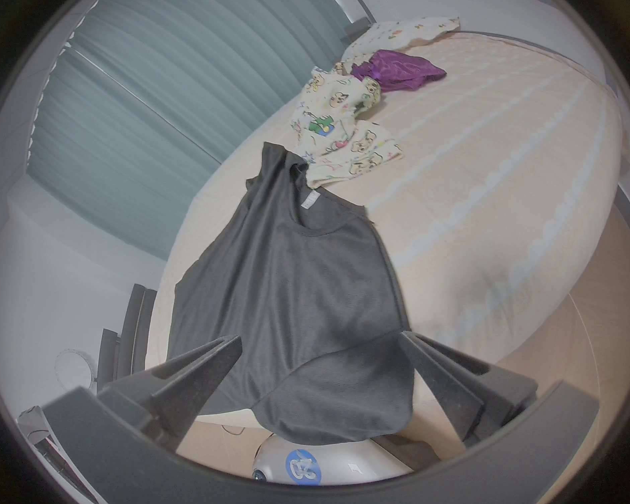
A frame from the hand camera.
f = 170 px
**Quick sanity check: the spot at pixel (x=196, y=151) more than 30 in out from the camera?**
yes

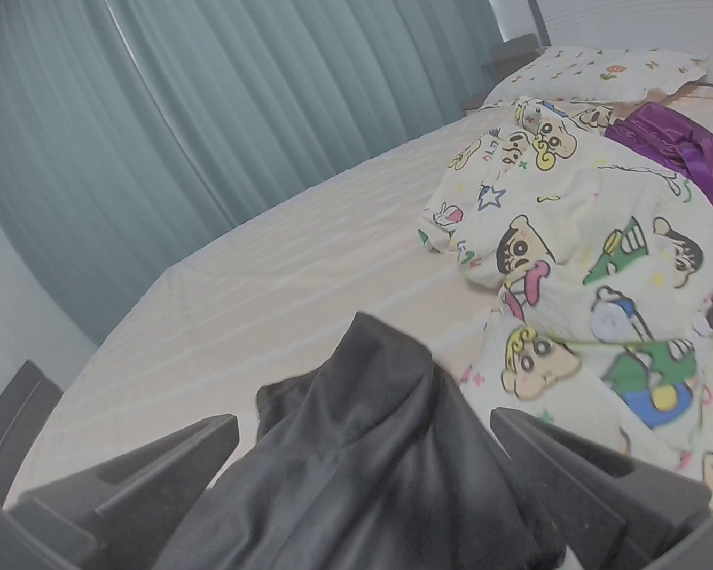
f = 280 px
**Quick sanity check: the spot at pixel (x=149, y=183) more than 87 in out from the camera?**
no

